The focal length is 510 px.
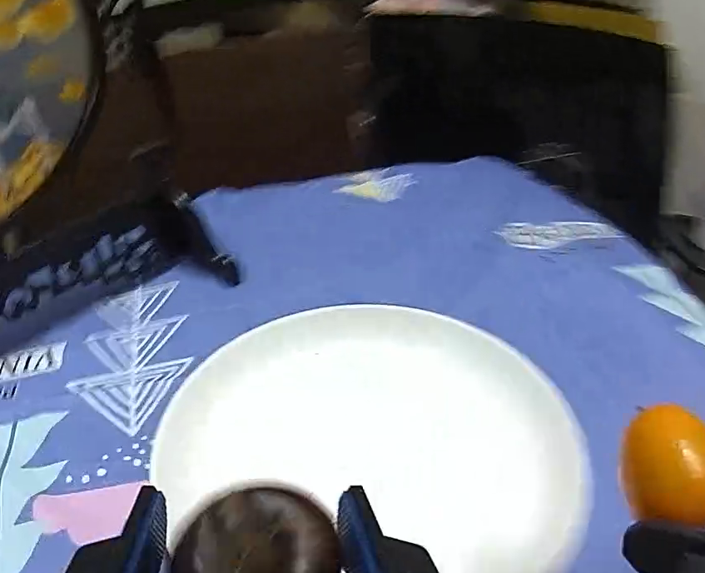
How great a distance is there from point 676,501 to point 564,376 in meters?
0.27

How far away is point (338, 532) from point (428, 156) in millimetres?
1175

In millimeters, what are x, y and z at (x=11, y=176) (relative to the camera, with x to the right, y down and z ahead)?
(-270, -103, 345)

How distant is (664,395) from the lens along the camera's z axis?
0.34m

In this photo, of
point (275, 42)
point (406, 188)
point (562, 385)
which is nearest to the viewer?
point (562, 385)

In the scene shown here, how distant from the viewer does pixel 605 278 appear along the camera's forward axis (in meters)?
0.46

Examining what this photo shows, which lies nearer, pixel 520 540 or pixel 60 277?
pixel 520 540

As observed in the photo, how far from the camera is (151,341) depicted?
0.41 metres

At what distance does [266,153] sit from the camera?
1161 mm

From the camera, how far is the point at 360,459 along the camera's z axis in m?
0.30

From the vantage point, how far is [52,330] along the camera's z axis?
42.5 centimetres

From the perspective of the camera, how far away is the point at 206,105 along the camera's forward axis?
3.518 ft

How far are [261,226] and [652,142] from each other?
1374 millimetres

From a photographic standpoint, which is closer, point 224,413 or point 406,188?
point 224,413

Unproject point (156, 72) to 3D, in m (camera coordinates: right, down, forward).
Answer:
(-0.166, -0.203, 0.416)

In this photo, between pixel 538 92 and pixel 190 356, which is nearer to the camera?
pixel 190 356

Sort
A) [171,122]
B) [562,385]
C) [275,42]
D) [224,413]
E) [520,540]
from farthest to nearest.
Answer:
[275,42], [171,122], [562,385], [224,413], [520,540]

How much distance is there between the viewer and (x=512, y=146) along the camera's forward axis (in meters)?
1.23

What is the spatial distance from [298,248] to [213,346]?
0.16 metres

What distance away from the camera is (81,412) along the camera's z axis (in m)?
0.34

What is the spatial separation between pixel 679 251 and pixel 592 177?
31.2 centimetres

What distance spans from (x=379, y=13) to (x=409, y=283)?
79.7 centimetres

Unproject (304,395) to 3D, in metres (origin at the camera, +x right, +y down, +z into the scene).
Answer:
(-0.033, 0.074, 0.345)
